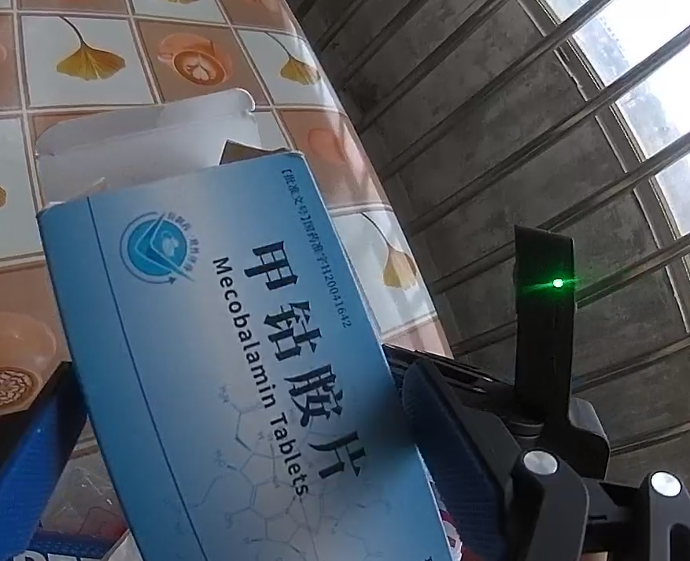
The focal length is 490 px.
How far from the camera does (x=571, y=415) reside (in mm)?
189

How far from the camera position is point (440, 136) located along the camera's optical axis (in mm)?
1078

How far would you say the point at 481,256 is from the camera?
3.615 ft

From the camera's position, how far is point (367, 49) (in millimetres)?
1171

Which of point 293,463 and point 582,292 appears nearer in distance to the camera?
point 293,463

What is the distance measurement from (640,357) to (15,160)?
106.3 cm

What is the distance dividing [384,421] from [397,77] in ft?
3.80

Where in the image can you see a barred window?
(638, 136)

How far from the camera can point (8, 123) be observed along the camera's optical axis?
226 millimetres

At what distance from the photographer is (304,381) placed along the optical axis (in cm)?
10.6

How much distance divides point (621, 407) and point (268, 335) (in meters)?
1.05

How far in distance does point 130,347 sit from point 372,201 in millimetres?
324

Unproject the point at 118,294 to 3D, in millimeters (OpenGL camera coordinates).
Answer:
(-48, -4, -95)

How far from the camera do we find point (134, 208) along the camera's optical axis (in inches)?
3.96

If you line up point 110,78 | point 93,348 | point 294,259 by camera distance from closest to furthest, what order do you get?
point 93,348 < point 294,259 < point 110,78

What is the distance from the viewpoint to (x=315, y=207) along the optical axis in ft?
0.39

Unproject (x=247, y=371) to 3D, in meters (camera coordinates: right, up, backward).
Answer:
(-0.021, -0.020, -0.102)

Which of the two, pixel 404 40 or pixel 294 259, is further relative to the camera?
pixel 404 40
